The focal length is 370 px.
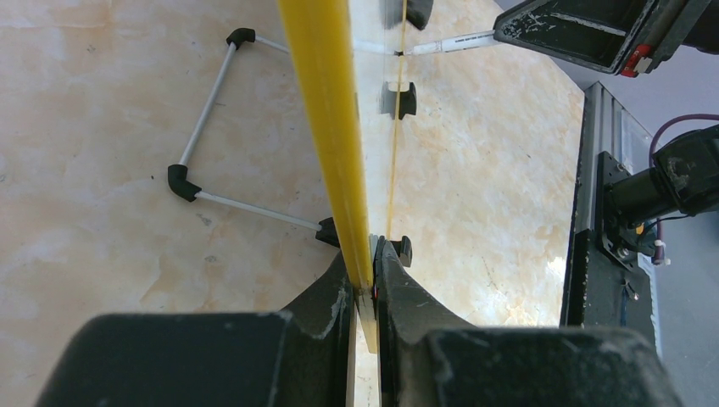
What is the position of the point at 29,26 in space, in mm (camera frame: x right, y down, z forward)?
(-206, -108, 222)

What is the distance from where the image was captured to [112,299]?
0.19 meters

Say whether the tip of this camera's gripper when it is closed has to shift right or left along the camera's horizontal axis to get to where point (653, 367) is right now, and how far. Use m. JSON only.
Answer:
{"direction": "right", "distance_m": 0.026}

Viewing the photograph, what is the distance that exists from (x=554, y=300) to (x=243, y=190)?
1.039 feet

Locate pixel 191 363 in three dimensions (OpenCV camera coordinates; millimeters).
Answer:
(-15, 14, 32)

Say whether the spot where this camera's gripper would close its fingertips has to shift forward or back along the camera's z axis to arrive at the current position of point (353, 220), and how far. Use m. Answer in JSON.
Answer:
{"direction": "back", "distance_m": 0.070}

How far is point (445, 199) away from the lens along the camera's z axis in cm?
34.6

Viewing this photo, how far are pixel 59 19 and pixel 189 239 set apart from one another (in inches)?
6.59

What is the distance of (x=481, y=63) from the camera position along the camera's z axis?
494mm

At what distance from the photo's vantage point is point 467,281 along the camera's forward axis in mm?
318

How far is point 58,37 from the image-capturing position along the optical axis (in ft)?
0.75

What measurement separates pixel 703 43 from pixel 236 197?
0.31 metres

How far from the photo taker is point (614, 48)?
23.3cm

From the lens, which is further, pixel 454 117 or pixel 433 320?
pixel 454 117

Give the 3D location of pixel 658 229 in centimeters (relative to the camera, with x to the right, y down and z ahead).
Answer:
(41.3, 3.6, 51.0)

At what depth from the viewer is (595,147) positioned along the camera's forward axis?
554 millimetres

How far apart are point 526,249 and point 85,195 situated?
37.1 centimetres

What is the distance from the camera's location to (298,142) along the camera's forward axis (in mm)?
288

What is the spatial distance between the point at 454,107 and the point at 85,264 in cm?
36.5

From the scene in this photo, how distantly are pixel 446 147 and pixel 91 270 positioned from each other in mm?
310

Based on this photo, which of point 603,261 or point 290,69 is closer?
point 290,69

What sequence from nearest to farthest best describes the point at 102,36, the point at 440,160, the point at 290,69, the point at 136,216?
the point at 136,216
the point at 102,36
the point at 290,69
the point at 440,160

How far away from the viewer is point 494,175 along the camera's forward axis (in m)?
0.40

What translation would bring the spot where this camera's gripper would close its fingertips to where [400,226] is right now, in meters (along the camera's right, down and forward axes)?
(0.029, 0.000, 0.156)

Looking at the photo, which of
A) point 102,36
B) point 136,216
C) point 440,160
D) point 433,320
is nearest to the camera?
point 433,320

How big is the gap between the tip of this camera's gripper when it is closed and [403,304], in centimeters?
6.1
